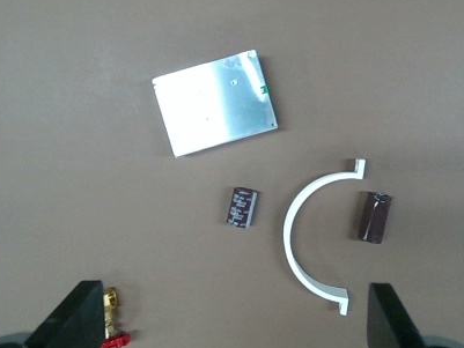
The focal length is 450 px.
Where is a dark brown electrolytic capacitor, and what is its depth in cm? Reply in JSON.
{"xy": [377, 201], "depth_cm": 55.7}
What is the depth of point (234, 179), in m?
0.582
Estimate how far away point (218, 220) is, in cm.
58.4
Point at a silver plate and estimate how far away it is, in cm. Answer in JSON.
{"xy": [215, 103], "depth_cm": 54.0}
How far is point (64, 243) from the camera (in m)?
0.583
